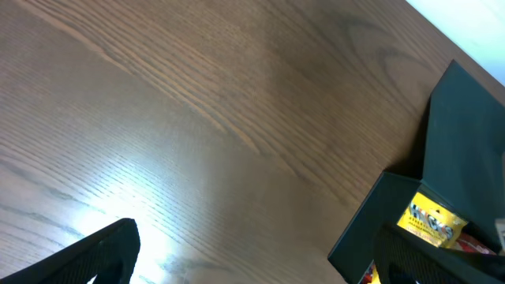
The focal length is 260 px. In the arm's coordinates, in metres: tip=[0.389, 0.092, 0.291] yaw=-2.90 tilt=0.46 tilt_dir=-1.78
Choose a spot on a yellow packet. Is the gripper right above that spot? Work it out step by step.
Yellow packet: at (427, 220)
Spot straight below the gripper: (211, 155)
Gap right in the image ≈ 0.305 m
Gap up in the image ≈ -0.092 m
Image right, in the arm's axes = (cos(yaw), sin(yaw)) = (cos(-2.90), sin(-2.90)) = (-0.971, -0.239)
Image up, in the arm's axes = (-sin(yaw), cos(yaw)) = (0.239, -0.971)
Move = gap right × image right + gap up × image up = 0.305 × (-0.971, -0.239) + (-0.092) × (0.239, -0.971) = (-0.318, 0.016) m
Target = tip + move = (0.389, 0.092) + (-0.318, 0.016) = (0.071, 0.108) m
Distance to move = √((-0.318)² + 0.016²) = 0.318 m
Lined up (within 0.02 m)? 0.318 ≥ 0.02, so no
